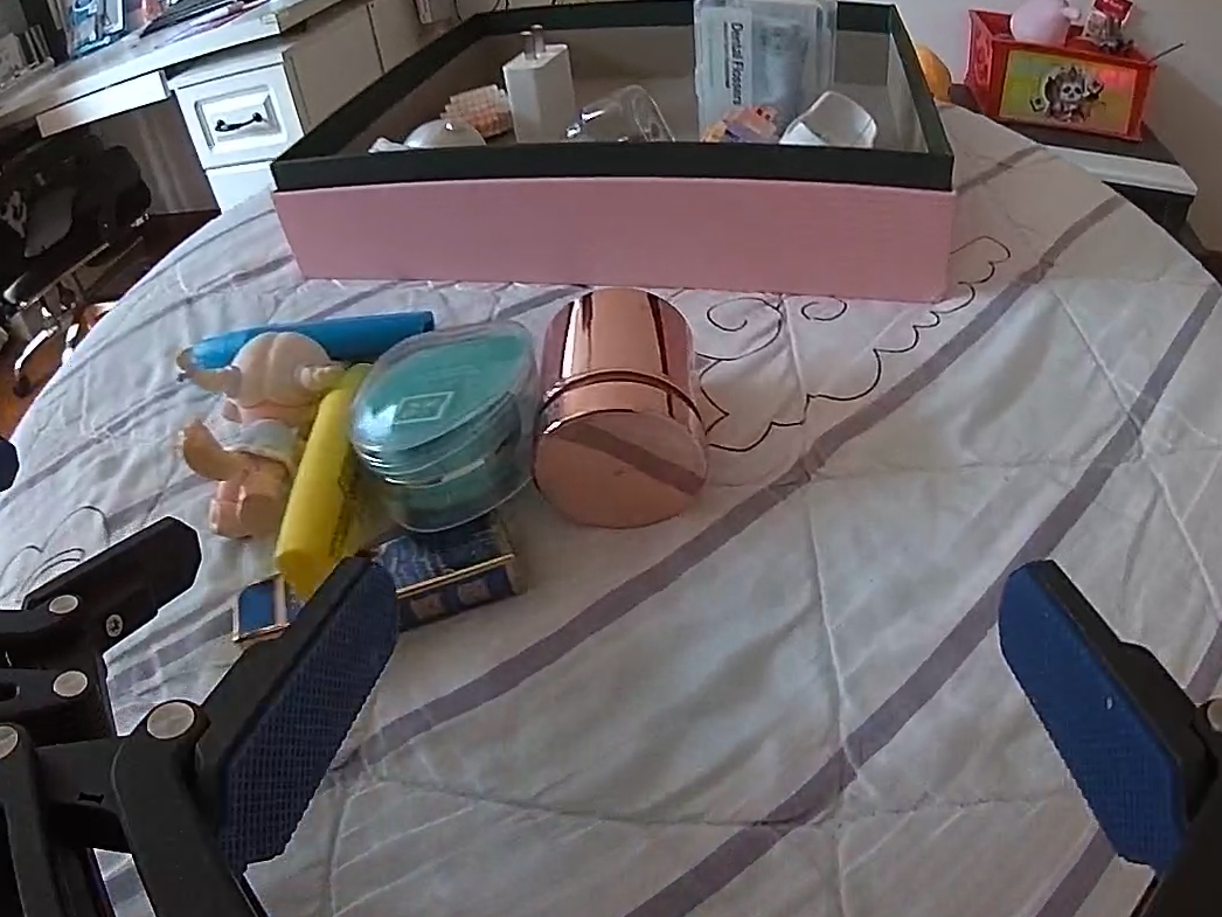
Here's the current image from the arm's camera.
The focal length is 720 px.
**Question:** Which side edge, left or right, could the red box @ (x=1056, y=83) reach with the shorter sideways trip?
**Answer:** right

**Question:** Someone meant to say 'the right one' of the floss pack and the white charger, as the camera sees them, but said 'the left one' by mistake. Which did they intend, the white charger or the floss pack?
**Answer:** the floss pack

